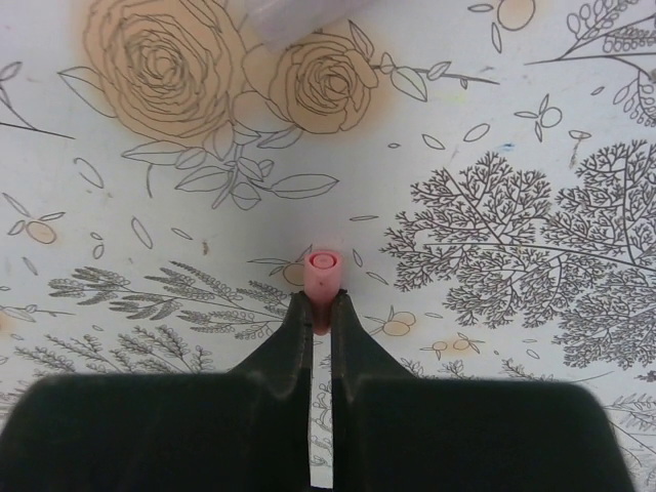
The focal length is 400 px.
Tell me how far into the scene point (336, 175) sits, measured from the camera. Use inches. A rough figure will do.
About 5 inches.
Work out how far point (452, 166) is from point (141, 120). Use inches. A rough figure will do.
That's roughly 4 inches.
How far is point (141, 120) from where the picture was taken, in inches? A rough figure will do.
That's 4 inches.
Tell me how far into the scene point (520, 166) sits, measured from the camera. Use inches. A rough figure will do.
Maybe 5 inches.
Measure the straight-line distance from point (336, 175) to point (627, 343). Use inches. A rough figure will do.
Roughly 6 inches.
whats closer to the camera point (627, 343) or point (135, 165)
point (135, 165)
